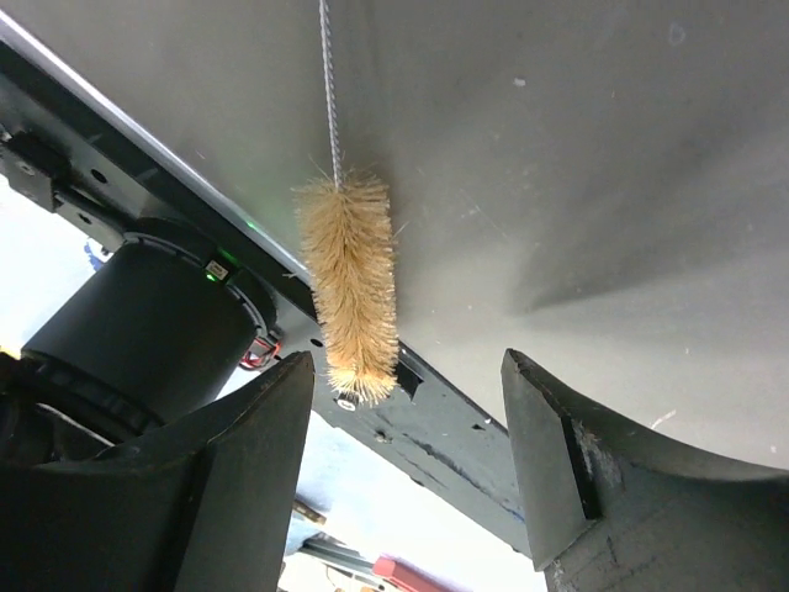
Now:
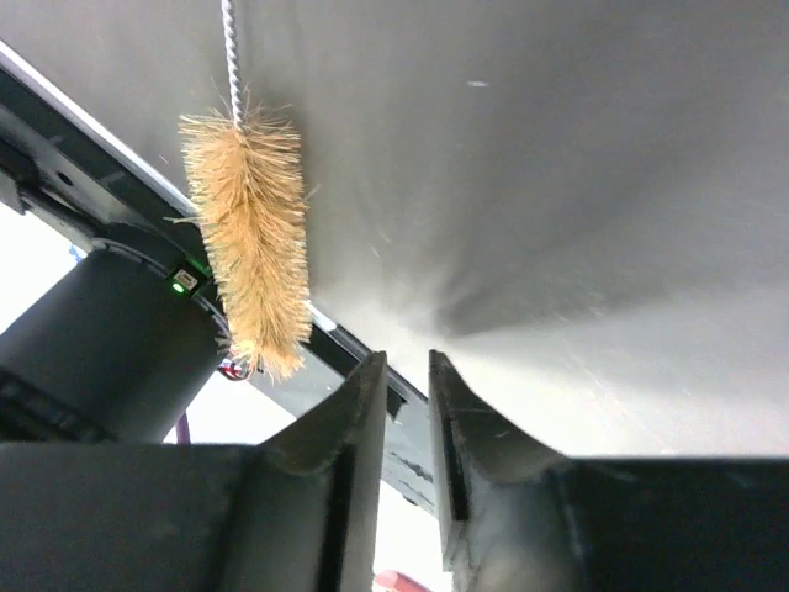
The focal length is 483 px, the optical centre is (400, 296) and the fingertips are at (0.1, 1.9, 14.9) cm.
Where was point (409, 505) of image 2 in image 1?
[416, 486]
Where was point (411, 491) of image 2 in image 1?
[419, 472]
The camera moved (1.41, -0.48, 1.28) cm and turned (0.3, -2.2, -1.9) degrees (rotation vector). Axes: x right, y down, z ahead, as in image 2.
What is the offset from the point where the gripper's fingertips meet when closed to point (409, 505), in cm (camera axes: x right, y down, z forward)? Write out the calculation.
Match in image 1: (416, 486)
Lens distortion: small
Without the rotation = (416, 486) rotated by (-0.3, 2.2, 1.9) degrees = (428, 490)
Shift in x = 428 − 409 = 19 px
Pixels from centre = 428 − 400 = 28 px
Depth = (focal length × move right − pixels from centre × move ahead) ÷ shift = (483 × 1.41 − 28 × 1.28) ÷ 19 = (681.03 − 35.84) ÷ 19 = 645.19 ÷ 19 = 34.0 cm
Right of the camera = (x − centre x) × depth ÷ focal length = (409 − 400) × 34.0 ÷ 483 = 0.6 cm
Down from the camera = (y − centre y) × depth ÷ focal length = (505 − 296) × 34.0 ÷ 483 = 14.7 cm
From the fingertips = (right, down, depth) − fingertips = (0.6, 14.7, 34.0) − (0.1, 1.9, 14.9) = (0.5, 12.8, 19.1) cm
Between the fingers? no
